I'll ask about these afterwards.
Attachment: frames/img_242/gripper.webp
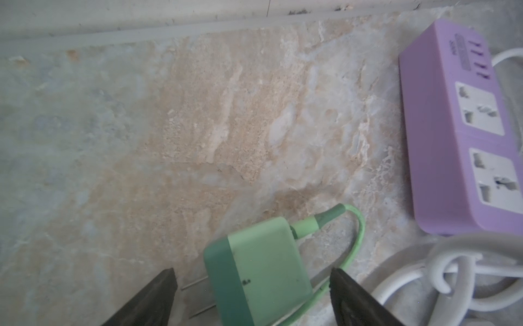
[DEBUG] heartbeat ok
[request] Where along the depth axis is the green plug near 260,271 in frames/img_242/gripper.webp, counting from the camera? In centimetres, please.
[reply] 8.6
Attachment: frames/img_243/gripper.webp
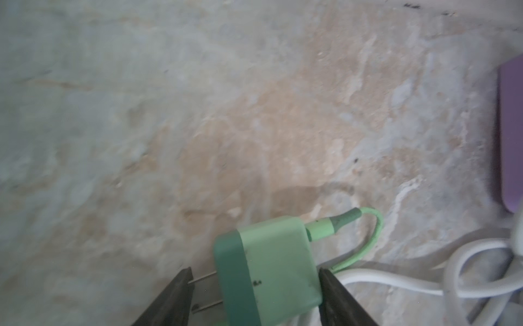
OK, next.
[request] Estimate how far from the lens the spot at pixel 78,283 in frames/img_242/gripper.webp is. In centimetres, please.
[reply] 9.8
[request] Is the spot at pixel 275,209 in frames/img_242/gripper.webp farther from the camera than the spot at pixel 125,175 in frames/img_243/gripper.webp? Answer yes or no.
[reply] Yes.
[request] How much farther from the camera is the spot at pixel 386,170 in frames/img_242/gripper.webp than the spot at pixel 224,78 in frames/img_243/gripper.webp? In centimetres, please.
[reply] 2.2
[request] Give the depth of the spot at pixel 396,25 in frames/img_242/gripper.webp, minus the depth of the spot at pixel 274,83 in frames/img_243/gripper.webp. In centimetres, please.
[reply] 5.6
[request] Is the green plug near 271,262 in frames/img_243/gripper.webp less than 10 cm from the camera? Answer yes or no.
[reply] Yes.
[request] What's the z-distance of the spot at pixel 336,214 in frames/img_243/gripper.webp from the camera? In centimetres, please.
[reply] 12.4
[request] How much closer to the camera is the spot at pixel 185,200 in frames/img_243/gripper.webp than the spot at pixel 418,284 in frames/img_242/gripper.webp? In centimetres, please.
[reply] 2.1
